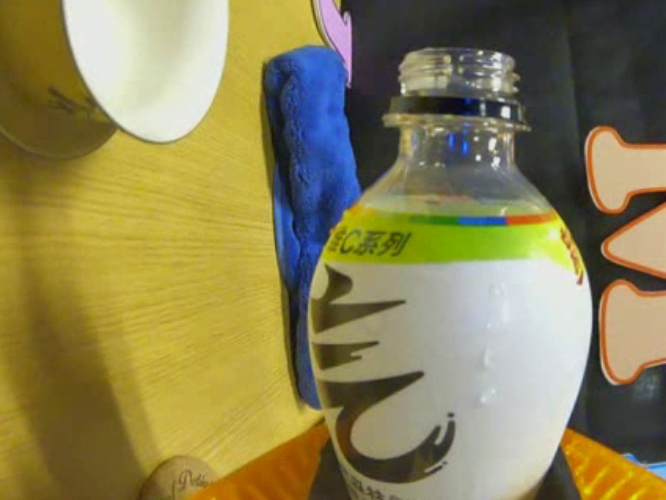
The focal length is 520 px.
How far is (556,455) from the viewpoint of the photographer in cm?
10.6

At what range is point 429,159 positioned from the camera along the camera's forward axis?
97mm

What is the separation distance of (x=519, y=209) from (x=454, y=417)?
1.77 inches

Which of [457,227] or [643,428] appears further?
[643,428]

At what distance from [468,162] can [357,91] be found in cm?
76.6

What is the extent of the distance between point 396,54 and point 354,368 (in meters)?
0.802

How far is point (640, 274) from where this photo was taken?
0.640 m

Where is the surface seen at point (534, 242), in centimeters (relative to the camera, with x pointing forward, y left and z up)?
(8.4, -3.6, 0.1)

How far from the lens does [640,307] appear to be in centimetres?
64.1

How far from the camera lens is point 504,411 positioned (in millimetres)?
84

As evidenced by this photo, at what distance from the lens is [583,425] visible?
68.6 cm

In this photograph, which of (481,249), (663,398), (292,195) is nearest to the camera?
(481,249)

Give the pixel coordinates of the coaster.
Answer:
[170, 486]

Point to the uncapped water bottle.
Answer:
(450,368)

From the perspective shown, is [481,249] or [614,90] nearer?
[481,249]

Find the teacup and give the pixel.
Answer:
(120, 14)

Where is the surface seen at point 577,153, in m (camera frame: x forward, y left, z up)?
(0.676, -0.362, 0.163)

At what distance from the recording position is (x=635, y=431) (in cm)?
66.4

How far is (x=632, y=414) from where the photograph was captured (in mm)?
662
